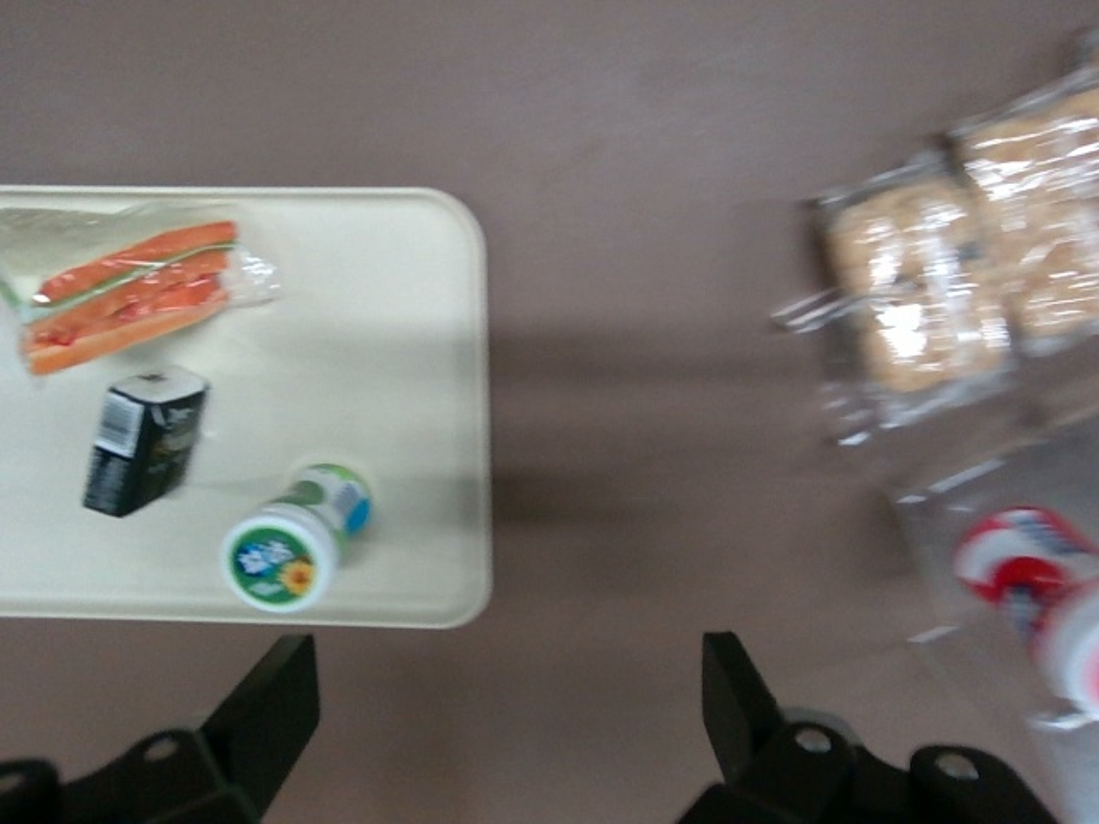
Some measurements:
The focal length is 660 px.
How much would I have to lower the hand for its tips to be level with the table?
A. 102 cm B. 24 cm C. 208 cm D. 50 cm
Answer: B
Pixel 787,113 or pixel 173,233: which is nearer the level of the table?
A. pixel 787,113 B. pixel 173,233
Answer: A
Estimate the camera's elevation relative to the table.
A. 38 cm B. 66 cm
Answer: A
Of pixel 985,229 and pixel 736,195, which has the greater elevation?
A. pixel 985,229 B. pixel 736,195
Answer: A
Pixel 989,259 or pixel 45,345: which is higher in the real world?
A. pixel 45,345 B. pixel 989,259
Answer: A
